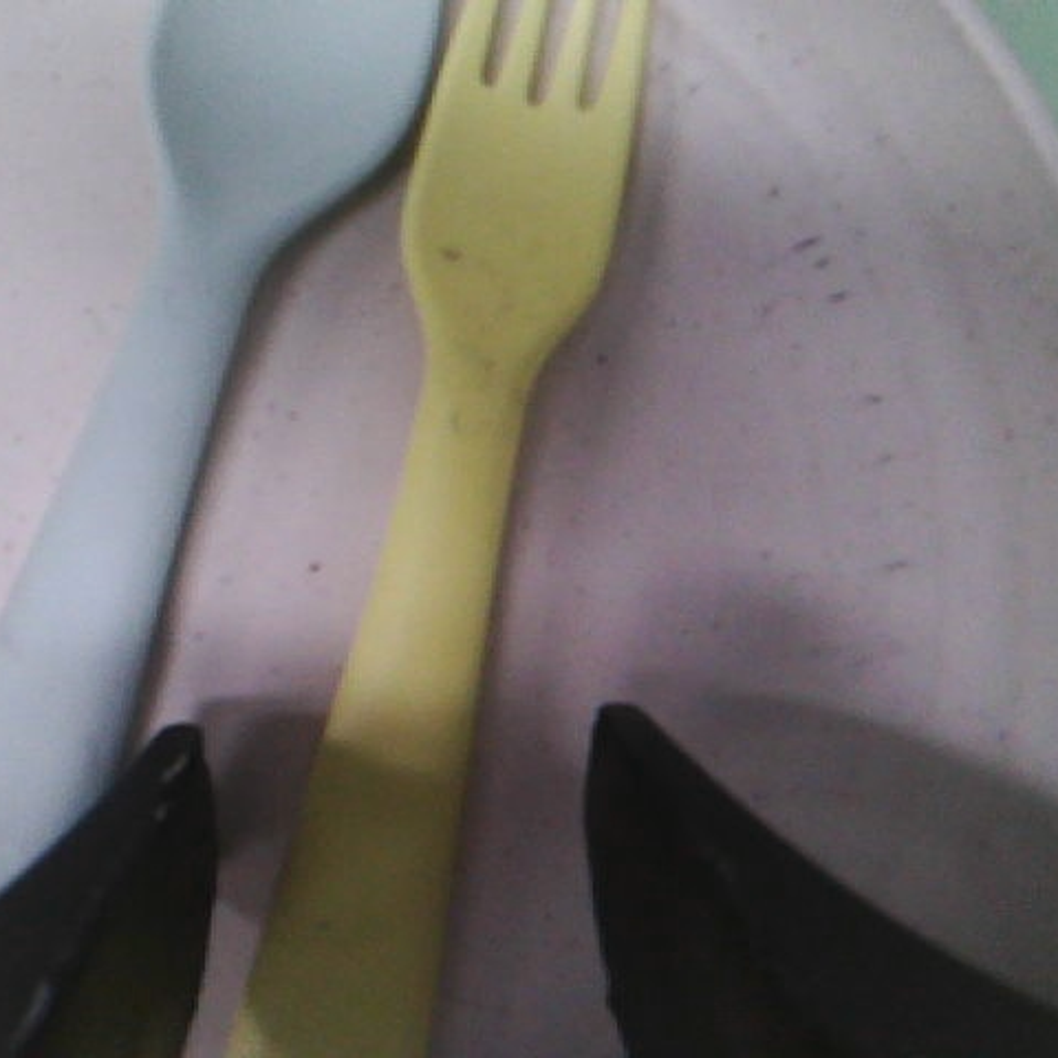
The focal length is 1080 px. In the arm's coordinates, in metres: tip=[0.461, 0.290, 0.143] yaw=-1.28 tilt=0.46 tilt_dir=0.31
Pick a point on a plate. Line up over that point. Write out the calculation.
Plate: at (805, 519)
Where the gripper would land: (418, 798)
Gap right in the picture ~ 0.049 m
Gap up in the picture ~ 0.031 m
Picture right, in the arm's axes = (cos(yaw), sin(yaw)) = (cos(-1.28), sin(-1.28)) = (0.287, -0.958)
Picture up, in the arm's axes = (-sin(yaw), cos(yaw)) = (0.958, 0.287)
Move = gap right * picture right + gap up * picture up = 0.049 * (0.287, -0.958) + 0.031 * (0.958, 0.287) = (0.044, -0.038) m
Goal = tip + move = (0.461, 0.290) + (0.044, -0.038) = (0.505, 0.252) m
Distance to move = sqrt(0.044**2 + (-0.038)**2) = 0.058 m
Lined up to begin with (within 0.02 m)? 0.058 >= 0.02, so no
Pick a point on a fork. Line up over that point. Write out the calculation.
Fork: at (521, 153)
Where the gripper would land: (418, 798)
Gap right in the picture ~ 0.014 m
Gap up in the picture ~ 0.073 m
Picture right, in the arm's axes = (cos(yaw), sin(yaw)) = (cos(-1.28), sin(-1.28)) = (0.287, -0.958)
Picture up, in the arm's axes = (-sin(yaw), cos(yaw)) = (0.958, 0.287)
Move = gap right * picture right + gap up * picture up = 0.014 * (0.287, -0.958) + 0.073 * (0.958, 0.287) = (0.074, 0.008) m
Goal = tip + move = (0.461, 0.290) + (0.074, 0.008) = (0.535, 0.298) m
Distance to move = sqrt(0.074**2 + 0.008**2) = 0.074 m
Lined up to begin with (within 0.02 m)? 0.074 >= 0.02, so no
